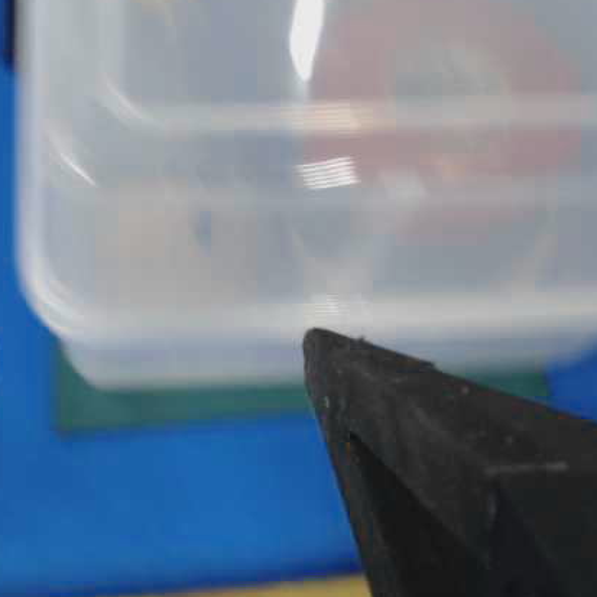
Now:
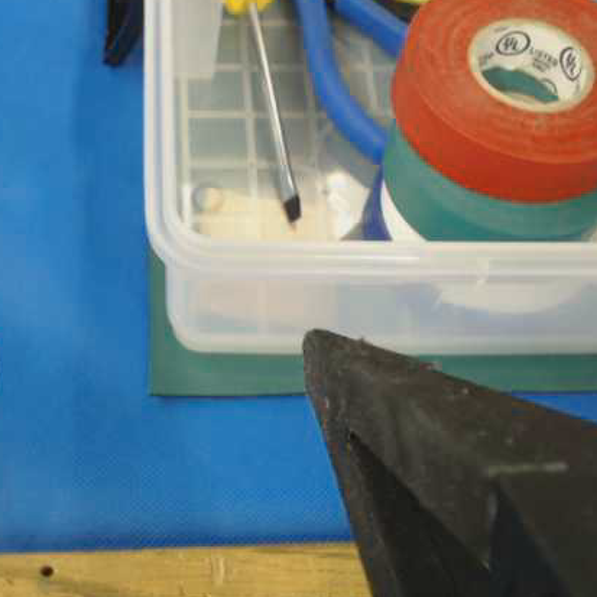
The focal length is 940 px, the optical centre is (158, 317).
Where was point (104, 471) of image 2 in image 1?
[15, 528]
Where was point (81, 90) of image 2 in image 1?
out of view
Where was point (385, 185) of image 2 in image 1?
moved
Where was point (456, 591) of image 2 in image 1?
on the gripper
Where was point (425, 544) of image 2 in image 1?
on the gripper
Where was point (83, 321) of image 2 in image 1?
out of view
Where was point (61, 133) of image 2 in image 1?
out of view
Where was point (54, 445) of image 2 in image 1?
out of view
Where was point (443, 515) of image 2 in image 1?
on the gripper
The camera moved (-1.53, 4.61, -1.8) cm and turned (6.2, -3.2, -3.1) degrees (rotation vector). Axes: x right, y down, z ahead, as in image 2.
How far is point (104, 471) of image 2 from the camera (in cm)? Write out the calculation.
Match in image 1: (15, 528)
Lens distortion: small
With the camera's turn undone = (15, 528) rotated by (-6.2, 3.2, 3.1) degrees = (51, 629)
Parallax in y = 629 - 471 = 158 px
Pixels from centre = 629 - 317 = 312 px
Depth = (focal length * move down - pixels from centre * move ahead) / parallax = (940 * 4.61 - 312 * (-1.8)) / 158 = (4333.4 - (-561.6)) / 158 = 4895 / 158 = 31.0 cm
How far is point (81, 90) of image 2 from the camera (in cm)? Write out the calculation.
Match in image 1: out of view, so can't triangulate
Depth: about 38.3 cm
